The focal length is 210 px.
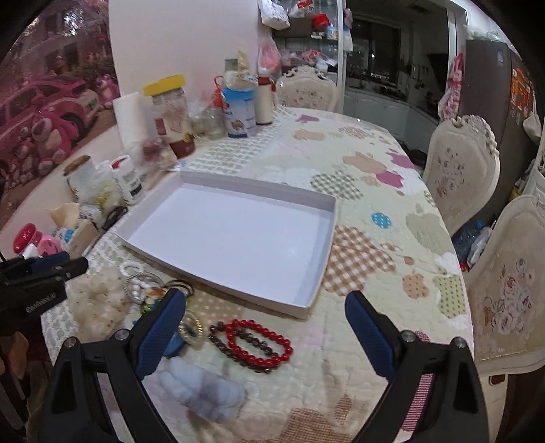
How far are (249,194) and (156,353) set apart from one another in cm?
35.2

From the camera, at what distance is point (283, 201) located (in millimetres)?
378

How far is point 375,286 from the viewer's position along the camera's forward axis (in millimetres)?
250

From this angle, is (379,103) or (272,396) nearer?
(272,396)

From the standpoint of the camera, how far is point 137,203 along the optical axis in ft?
1.385

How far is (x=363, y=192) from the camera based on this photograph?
0.398 m

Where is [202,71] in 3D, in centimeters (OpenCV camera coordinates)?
(-26.0, -69.4, 67.1)

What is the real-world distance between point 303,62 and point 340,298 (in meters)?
1.755

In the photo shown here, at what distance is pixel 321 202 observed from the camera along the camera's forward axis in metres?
0.352

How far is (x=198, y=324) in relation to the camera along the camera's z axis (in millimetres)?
226

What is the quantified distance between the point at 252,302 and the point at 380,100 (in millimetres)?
3464

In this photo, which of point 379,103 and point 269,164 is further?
point 379,103

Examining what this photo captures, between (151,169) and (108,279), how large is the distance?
1.094 feet

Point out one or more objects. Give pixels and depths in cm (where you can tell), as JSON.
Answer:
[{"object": "brown bead bracelet", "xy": [238, 354]}, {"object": "red bead bracelet", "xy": [258, 340]}, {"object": "empty white shallow box", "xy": [238, 238], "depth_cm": 32.0}, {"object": "cream fabric scrunchie", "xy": [99, 300], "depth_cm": 21.8}, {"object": "light blue fluffy scrunchie", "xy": [207, 395], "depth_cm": 14.0}]

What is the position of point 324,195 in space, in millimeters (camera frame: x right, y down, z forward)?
(105, -65, 342)

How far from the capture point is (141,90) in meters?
0.457

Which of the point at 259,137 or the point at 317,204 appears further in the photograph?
the point at 259,137

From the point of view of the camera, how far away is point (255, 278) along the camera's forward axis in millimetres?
270
